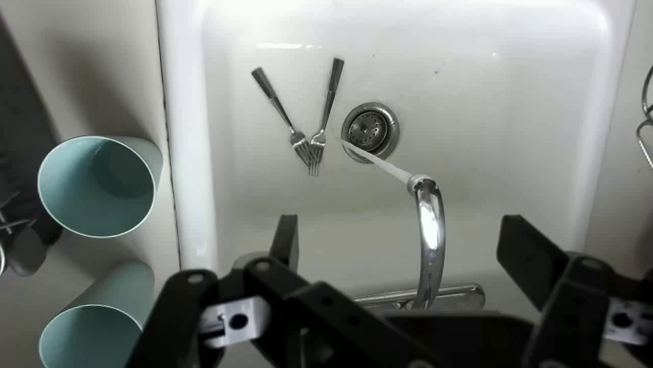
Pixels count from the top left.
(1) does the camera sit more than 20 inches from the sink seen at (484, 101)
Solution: yes
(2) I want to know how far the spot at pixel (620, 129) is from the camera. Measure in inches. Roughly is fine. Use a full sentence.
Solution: The picture puts the spot at pixel (620, 129) at a depth of 26 inches.
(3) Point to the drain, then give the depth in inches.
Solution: (368, 130), 28 inches
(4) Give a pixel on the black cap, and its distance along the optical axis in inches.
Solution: I can't answer that: there isn't a black cap in the photo.
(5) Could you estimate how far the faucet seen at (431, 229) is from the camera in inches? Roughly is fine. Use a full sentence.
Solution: The depth of the faucet seen at (431, 229) is 15 inches.
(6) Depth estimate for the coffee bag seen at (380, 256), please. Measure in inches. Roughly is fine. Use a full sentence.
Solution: I don't see the coffee bag anywhere in the frame.
